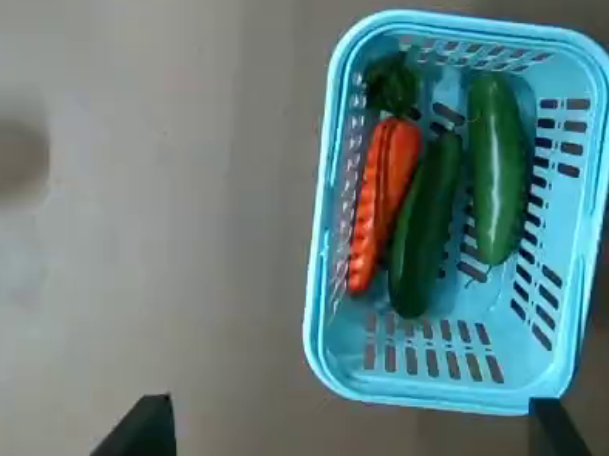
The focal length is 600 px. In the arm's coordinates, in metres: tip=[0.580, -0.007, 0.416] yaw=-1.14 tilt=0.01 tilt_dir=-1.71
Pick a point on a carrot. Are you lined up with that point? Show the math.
Carrot: pixel (382, 201)
Spot straight below the gripper: (377, 203)
Gap right in the image ≈ 0.004 m
Gap up in the image ≈ 0.002 m
Image right, in the arm's axes = (cos(yaw), sin(yaw)) = (cos(-1.14), sin(-1.14)) = (0.418, -0.909)
Image up, in the arm's axes = (-sin(yaw), cos(yaw)) = (0.909, 0.418)
Move = gap right · image right + gap up · image up = 0.004 · (0.418, -0.909) + 0.002 · (0.909, 0.418) = (0.003, -0.003) m
Goal = tip + move = (0.580, -0.007) + (0.003, -0.003) = (0.583, -0.010) m
Distance to move = √(0.003² + (-0.003)²) = 0.004 m
Lined up (within 0.02 m)? 0.004 < 0.02, so yes
